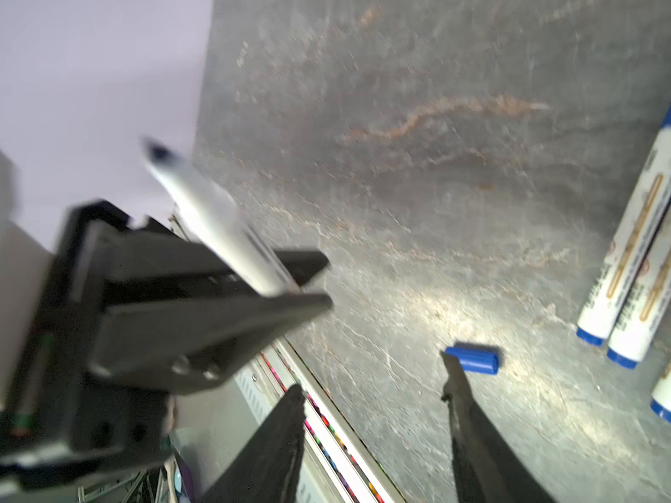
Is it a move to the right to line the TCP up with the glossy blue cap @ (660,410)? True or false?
true

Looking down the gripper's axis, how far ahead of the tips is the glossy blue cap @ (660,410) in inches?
0.9 in

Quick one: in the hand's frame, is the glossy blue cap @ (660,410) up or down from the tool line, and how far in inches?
1.7 in down

